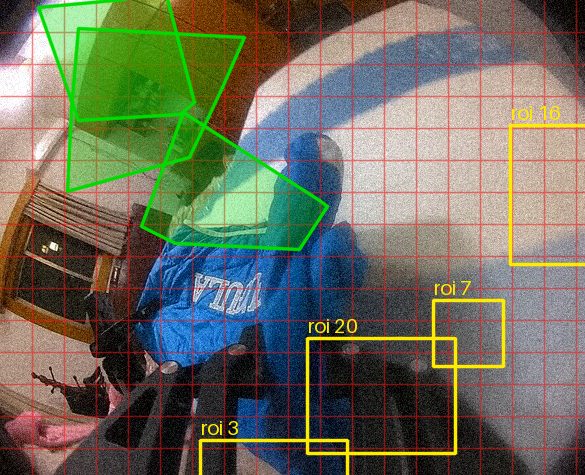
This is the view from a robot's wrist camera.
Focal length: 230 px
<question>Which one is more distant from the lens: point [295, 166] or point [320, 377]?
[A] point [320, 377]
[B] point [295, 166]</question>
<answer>[B]</answer>
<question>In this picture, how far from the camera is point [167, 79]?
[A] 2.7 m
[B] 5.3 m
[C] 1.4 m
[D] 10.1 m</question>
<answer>[C]</answer>
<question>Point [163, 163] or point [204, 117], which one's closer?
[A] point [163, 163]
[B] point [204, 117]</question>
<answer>[B]</answer>
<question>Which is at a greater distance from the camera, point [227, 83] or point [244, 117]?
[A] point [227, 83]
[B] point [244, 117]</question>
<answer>[B]</answer>
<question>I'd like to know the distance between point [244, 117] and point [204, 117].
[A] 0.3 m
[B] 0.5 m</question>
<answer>[B]</answer>
